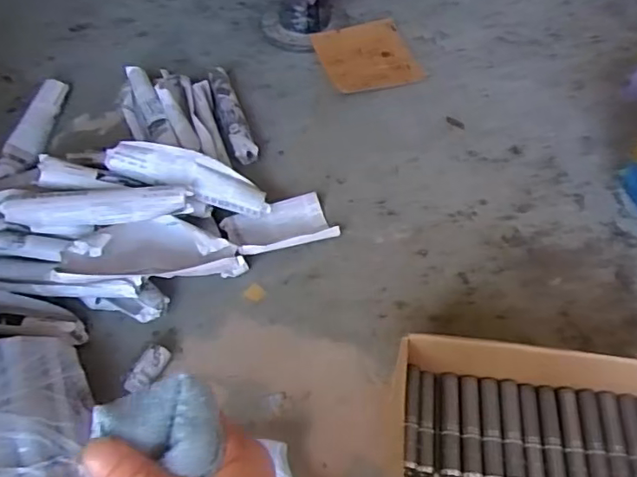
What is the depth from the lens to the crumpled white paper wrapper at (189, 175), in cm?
98.3
